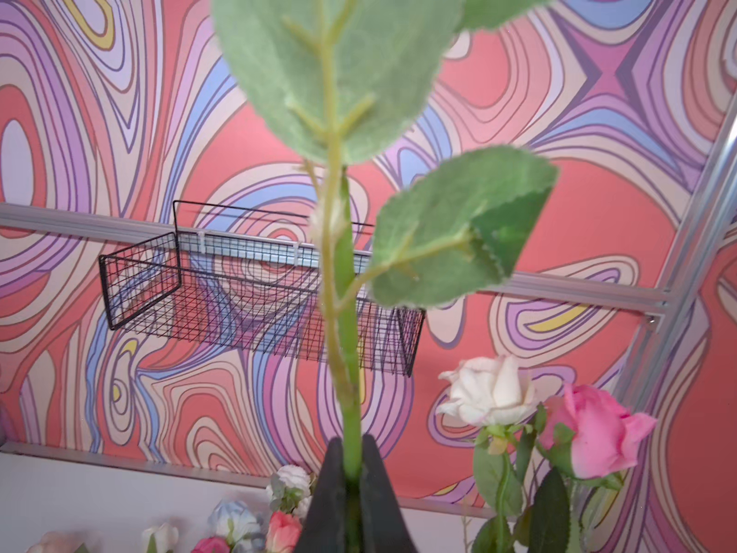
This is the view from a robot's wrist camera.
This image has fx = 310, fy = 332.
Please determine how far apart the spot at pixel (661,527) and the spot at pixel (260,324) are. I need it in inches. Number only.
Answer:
28
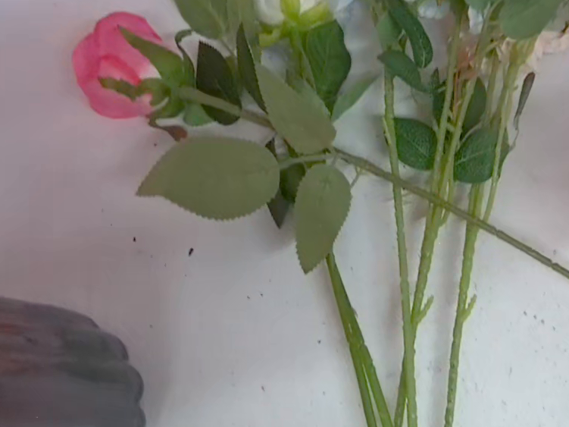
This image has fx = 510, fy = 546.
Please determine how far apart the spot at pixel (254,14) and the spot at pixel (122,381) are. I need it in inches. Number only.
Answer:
8
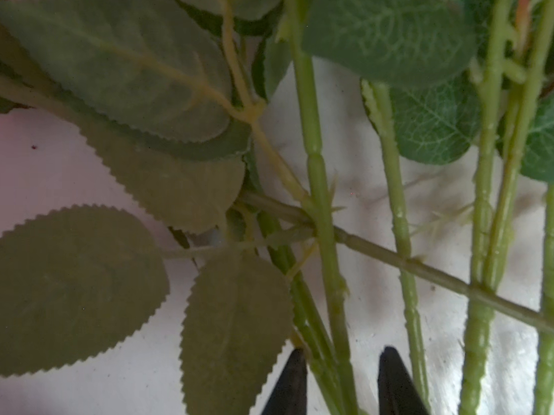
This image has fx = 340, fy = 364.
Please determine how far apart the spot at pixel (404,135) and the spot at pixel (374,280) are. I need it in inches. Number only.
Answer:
2
